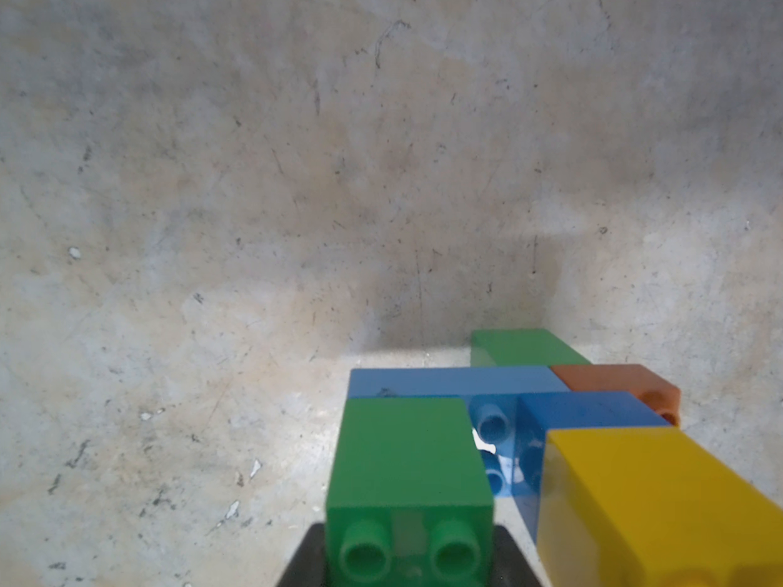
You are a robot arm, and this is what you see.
Query: Distance from the end of the fingers to the yellow brick located at 670,548, please. Roughly is fine.
Result: Approximately 0.06m.
Query: Where do I need to move, side to side and up and down, to be pointing at the green brick located at 408,491? Roughly is fine.
Result: 0.00m right and 0.03m up.
Query: In this picture, how far from the camera is the green brick located at 408,491? Roughly is fine.
Result: Approximately 0.07m.
